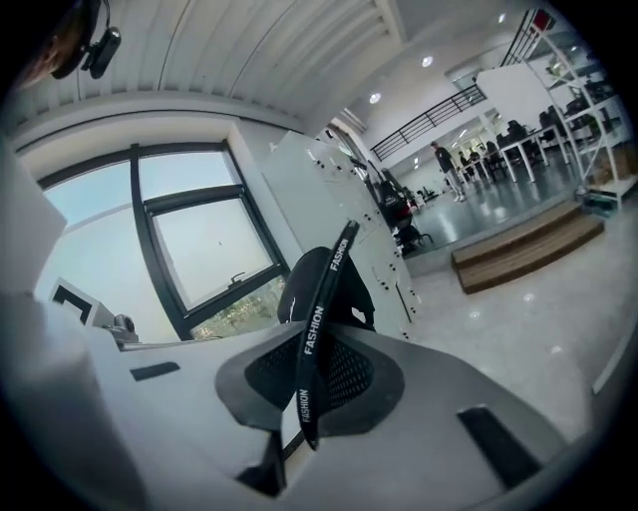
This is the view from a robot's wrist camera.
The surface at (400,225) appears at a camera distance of 2001 mm.
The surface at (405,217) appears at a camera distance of 1963 mm.
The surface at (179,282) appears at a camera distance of 791 mm.
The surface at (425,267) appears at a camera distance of 1850 mm.
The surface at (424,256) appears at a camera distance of 1813 mm.
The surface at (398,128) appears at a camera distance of 5214 mm.
